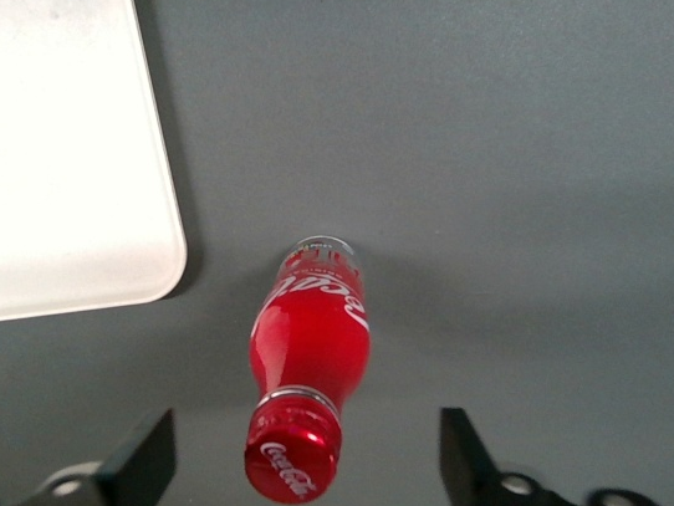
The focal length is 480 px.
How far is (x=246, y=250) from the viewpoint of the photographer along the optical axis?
300 mm

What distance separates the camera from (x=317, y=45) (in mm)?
272

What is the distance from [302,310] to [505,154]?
172mm

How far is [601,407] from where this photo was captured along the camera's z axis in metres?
0.330

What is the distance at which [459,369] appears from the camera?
0.321 metres

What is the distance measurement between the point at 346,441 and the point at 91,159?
24.8 cm

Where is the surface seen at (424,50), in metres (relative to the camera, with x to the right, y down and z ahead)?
(0.050, -0.116, 0.273)

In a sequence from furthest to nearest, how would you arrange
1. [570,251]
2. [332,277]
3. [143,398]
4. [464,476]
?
[143,398] → [570,251] → [332,277] → [464,476]

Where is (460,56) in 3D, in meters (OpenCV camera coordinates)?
(0.071, -0.112, 0.274)

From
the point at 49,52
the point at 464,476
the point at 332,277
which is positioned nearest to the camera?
the point at 464,476

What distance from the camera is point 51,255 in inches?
11.68

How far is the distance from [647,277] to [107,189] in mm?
343

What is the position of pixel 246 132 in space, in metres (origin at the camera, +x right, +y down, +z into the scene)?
(-0.053, -0.071, 0.283)

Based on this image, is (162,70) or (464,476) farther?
(162,70)

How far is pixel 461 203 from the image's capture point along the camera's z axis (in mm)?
294

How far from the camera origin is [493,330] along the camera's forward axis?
1.033 feet

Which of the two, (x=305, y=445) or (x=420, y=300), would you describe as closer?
(x=305, y=445)

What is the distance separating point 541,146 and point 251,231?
183mm

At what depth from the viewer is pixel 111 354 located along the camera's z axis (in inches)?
12.42

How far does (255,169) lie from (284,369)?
6.28 inches

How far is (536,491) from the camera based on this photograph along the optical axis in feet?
0.310

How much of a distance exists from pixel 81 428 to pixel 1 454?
63 mm

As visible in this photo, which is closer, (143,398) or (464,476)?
(464,476)
